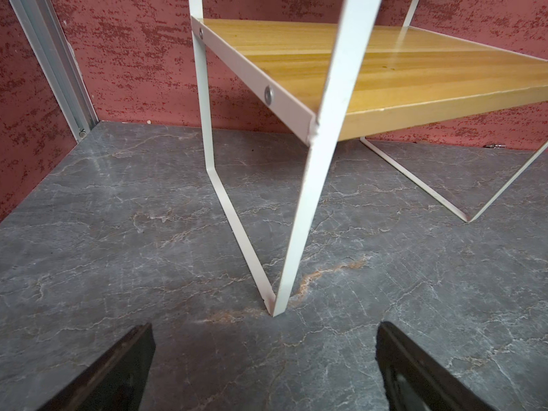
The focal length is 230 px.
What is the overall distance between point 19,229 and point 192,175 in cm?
18.1

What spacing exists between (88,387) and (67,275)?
187mm

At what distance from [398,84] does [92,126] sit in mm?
479

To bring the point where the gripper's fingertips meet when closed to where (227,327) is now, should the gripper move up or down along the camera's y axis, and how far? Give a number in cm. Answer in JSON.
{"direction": "down", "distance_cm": 4.2}

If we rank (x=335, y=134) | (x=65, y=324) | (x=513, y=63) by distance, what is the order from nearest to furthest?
1. (x=335, y=134)
2. (x=65, y=324)
3. (x=513, y=63)

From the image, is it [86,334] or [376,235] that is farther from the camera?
[376,235]

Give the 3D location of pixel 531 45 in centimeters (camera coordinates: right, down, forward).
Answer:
(41.6, -24.3, 39.3)

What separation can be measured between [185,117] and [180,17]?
0.465 ft

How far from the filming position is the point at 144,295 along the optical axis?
192 millimetres

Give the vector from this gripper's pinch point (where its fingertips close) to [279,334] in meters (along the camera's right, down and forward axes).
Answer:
(0.009, 0.047, 0.091)

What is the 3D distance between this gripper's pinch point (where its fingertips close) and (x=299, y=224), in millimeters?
56

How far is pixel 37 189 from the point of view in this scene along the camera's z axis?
255 millimetres

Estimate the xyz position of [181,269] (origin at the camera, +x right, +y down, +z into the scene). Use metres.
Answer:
(-0.087, 0.056, 0.213)

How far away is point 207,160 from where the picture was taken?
1.006 feet

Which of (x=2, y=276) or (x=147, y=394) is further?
(x=2, y=276)

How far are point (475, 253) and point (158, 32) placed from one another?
50.1 cm

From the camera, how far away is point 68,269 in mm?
199

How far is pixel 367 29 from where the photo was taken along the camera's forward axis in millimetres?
76

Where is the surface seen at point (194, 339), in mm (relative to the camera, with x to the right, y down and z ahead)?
(-62, 97, 175)

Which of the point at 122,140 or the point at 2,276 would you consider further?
the point at 122,140

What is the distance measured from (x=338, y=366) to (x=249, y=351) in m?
0.068

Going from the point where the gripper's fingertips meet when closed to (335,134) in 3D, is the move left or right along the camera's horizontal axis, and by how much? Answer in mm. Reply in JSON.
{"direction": "right", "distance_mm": 30}

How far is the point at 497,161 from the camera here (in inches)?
17.13

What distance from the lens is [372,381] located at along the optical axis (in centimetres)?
17.4

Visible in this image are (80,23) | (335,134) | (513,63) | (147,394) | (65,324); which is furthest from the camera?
(80,23)

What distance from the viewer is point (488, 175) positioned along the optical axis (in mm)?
397

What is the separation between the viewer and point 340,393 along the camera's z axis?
166 millimetres
